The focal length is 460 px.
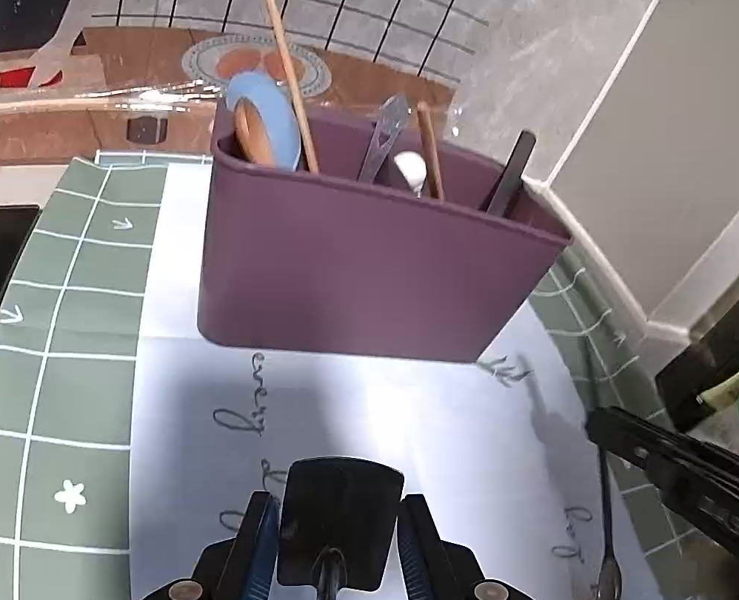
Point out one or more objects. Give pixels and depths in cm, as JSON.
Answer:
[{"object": "purple utensil holder", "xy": [363, 271], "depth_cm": 21.5}, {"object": "white mat", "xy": [408, 419], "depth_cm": 24.2}, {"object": "small black spatula", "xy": [338, 522], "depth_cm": 11.5}, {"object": "green tiled mat", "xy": [52, 405], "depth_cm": 16.8}]

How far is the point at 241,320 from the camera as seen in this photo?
0.221 m

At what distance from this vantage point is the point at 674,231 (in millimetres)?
319

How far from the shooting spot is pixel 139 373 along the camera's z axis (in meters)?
0.200

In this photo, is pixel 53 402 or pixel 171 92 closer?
pixel 53 402

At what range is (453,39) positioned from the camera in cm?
33.6

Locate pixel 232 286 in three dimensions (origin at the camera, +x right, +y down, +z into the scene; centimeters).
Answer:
(-6.3, -0.7, 20.5)

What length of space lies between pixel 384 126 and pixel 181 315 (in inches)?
6.07

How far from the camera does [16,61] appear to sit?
0.241 meters

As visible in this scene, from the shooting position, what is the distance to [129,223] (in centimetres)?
27.7

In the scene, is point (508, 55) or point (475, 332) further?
point (508, 55)

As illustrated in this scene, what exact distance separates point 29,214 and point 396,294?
252 mm

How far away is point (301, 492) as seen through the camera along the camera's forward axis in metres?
0.119

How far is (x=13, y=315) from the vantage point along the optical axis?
0.188 metres

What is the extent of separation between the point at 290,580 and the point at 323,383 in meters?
0.134

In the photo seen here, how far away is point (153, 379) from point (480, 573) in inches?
7.05

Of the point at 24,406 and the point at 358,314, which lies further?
the point at 358,314

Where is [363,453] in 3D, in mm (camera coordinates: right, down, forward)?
(-3, 75, 216)
